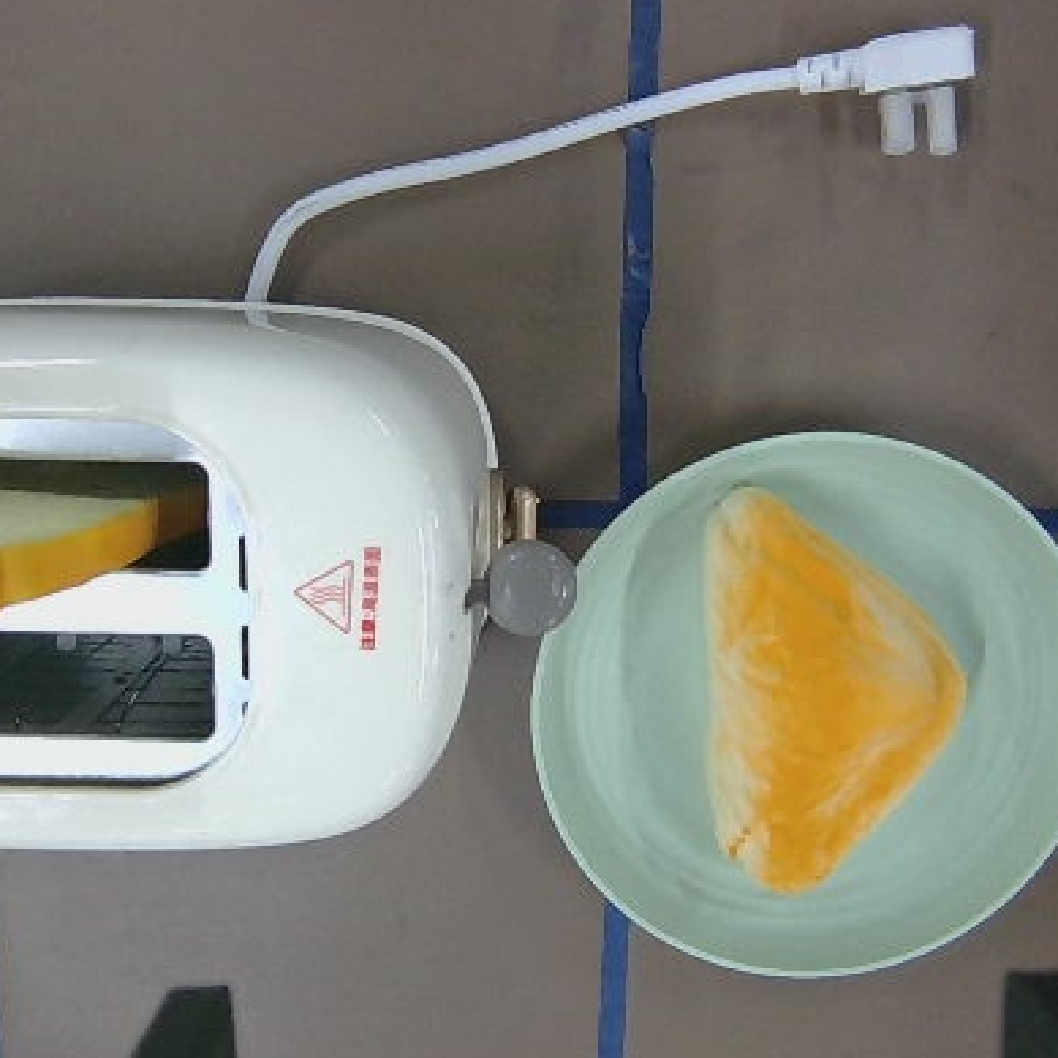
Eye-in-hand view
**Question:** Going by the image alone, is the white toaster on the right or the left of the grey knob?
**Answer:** left

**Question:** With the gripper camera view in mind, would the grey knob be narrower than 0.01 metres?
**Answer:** No.

